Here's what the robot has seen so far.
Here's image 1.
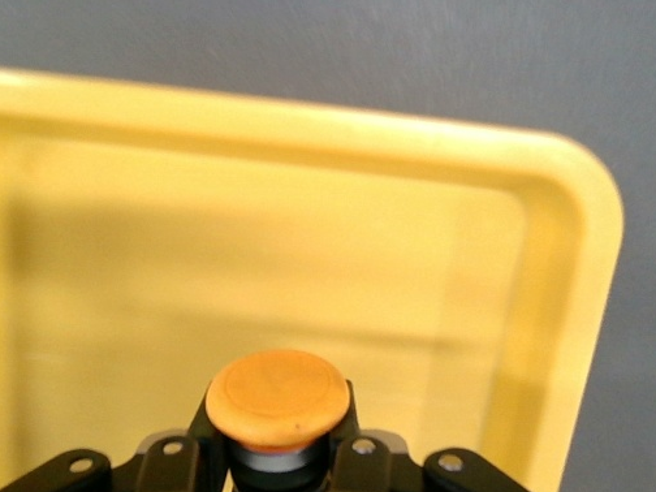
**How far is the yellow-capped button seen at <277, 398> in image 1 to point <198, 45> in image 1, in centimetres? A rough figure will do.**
14 cm

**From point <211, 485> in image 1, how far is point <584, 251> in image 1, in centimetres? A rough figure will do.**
16 cm

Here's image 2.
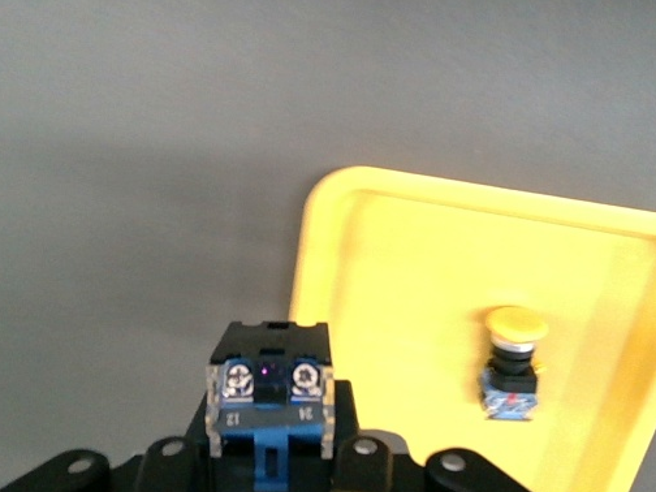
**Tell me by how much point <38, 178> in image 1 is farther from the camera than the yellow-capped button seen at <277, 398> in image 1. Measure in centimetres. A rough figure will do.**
7 cm

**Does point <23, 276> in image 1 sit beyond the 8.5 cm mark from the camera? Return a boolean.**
true

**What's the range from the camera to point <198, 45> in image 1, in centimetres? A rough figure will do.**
20 cm

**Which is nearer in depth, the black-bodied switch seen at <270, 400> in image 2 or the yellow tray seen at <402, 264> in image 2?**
the black-bodied switch

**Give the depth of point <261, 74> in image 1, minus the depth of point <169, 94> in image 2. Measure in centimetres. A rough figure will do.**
-15 cm

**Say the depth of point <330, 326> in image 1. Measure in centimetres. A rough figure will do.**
22 cm

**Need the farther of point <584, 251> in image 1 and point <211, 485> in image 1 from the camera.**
point <584, 251> in image 1

